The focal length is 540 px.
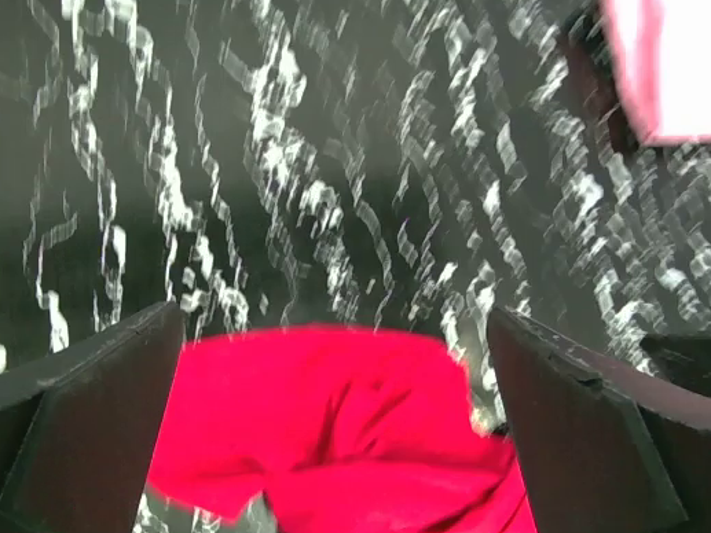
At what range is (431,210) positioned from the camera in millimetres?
541

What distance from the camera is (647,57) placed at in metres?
0.613

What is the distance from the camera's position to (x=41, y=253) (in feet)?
1.409

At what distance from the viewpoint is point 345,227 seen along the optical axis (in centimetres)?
51.1

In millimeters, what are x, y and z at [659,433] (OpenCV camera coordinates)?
(41, 23, 74)

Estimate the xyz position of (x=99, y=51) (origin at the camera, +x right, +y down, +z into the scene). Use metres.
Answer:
(-0.234, -0.197, 0.475)

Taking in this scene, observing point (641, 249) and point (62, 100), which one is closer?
point (62, 100)

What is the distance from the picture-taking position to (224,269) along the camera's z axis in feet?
1.543

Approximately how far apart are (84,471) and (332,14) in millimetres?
550

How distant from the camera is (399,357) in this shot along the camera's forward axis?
0.491m

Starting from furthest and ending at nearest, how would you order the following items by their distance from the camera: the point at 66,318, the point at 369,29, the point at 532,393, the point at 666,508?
the point at 369,29
the point at 66,318
the point at 532,393
the point at 666,508

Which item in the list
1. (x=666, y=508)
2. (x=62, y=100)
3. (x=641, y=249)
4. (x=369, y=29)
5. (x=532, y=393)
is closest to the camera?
(x=666, y=508)

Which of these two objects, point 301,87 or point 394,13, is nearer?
point 301,87

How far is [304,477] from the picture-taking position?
0.419 meters

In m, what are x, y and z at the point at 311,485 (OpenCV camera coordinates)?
(-0.034, 0.169, 0.416)

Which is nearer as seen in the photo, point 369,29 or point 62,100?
point 62,100

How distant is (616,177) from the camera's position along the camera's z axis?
0.620 m

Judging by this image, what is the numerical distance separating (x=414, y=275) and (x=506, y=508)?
0.216m

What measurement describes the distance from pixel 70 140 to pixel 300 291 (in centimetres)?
23.9

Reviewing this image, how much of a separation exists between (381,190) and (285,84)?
14.1 cm

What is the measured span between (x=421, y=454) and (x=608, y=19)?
555 mm

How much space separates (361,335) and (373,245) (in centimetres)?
8.8

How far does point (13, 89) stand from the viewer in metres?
0.446
